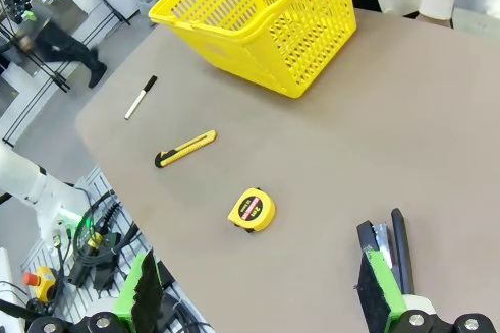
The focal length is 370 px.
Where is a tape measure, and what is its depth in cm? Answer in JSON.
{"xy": [253, 212], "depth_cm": 51.7}
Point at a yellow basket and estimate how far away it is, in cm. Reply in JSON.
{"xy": [235, 7], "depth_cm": 79.5}
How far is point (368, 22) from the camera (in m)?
0.642
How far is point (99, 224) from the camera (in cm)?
91.7
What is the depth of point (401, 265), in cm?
36.6
